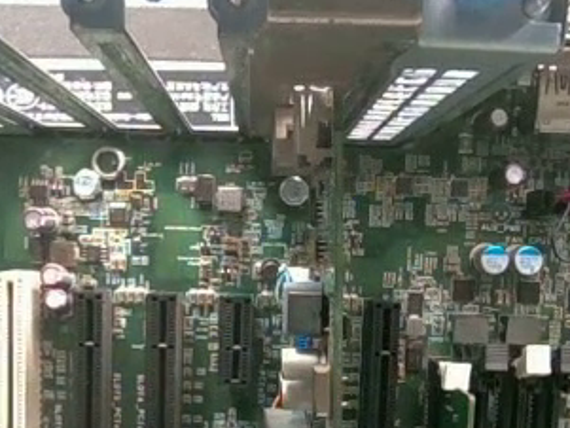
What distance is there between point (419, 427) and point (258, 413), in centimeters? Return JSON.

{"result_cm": 4.7}

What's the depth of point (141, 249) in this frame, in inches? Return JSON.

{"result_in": 8.4}

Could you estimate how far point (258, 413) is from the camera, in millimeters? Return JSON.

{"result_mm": 212}

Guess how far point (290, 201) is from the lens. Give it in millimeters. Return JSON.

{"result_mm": 212}

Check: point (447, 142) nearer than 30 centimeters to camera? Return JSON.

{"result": true}

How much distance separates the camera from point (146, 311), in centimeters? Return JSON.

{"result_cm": 20.9}

